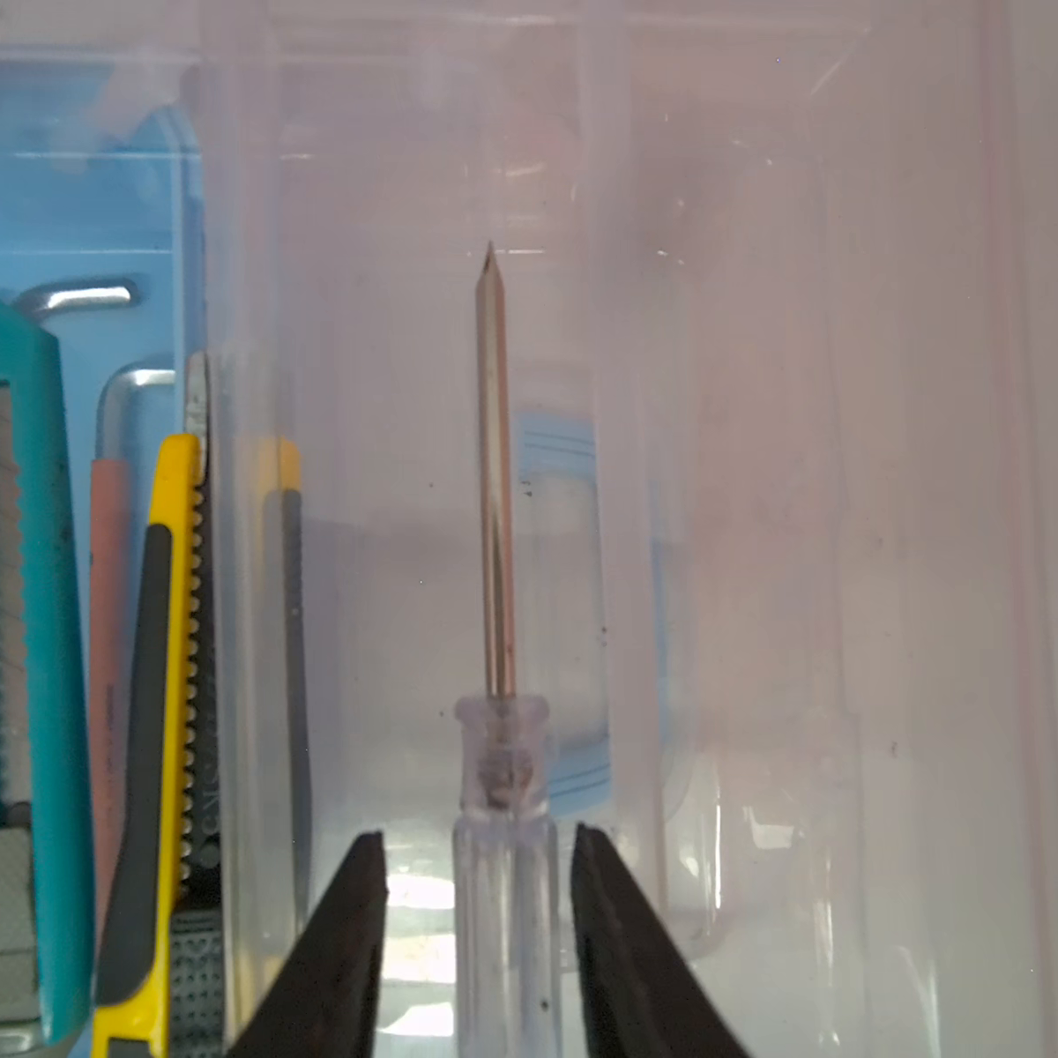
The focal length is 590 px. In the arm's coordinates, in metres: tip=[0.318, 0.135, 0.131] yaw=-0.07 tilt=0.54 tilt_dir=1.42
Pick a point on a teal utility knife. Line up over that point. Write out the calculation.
Teal utility knife: at (1, 931)
Spot straight below the gripper: (451, 701)
Offset right in the picture ~ -0.091 m
Offset up in the picture ~ -0.022 m
Picture right, in the arm's axes = (cos(yaw), sin(yaw)) = (cos(-0.07), sin(-0.07)) = (0.998, -0.070)
Picture up, in the arm's axes = (-sin(yaw), cos(yaw)) = (0.070, 0.998)
Move = offset right * picture right + offset up * picture up = -0.091 * (0.998, -0.070) + (-0.022) * (0.070, 0.998) = (-0.092, -0.016) m
New position = tip + move = (0.318, 0.135) + (-0.092, -0.016) = (0.226, 0.119) m
Length of the move = sqrt((-0.092)**2 + (-0.016)**2) = 0.093 m
Lined up already (within 0.02 m)? 0.093 >= 0.02, so no
